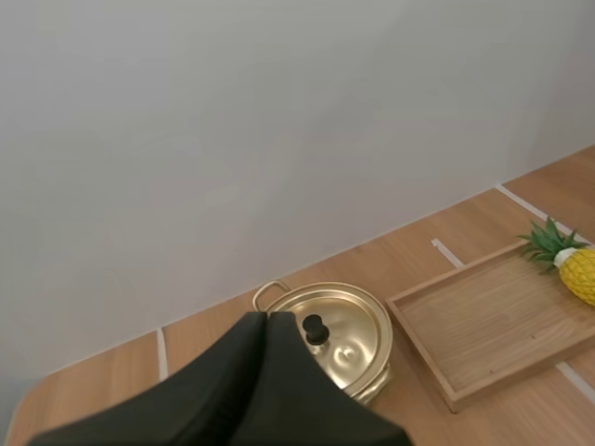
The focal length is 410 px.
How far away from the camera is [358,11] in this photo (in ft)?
1.563

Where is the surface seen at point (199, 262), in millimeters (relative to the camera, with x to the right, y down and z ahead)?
(-142, 59, 603)

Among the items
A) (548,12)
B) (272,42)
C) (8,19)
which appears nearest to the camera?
(8,19)

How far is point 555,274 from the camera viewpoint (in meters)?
0.516

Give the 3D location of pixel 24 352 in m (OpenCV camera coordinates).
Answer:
(-0.392, 0.186, 0.595)

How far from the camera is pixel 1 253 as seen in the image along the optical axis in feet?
1.659

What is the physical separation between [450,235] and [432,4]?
0.331 meters

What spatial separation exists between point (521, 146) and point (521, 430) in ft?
1.517

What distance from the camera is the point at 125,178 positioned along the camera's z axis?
0.502m

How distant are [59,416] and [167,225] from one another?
302 mm

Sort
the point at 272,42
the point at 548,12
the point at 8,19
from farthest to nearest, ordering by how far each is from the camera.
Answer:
the point at 548,12 → the point at 272,42 → the point at 8,19

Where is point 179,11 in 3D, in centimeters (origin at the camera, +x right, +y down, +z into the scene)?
(-12.0, -21.8, 42.2)

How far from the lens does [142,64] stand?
440 mm

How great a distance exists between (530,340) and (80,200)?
0.557 metres

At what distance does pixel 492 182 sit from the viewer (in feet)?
2.281

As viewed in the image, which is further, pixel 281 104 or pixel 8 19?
pixel 281 104

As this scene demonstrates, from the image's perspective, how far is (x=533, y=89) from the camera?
0.617 m

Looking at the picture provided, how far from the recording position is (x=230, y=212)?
572mm

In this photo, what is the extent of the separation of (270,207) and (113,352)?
13.03 inches

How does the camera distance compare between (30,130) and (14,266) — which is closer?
(30,130)

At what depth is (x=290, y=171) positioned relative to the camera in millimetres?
565

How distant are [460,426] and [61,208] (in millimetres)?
515

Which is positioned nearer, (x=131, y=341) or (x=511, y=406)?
(x=511, y=406)
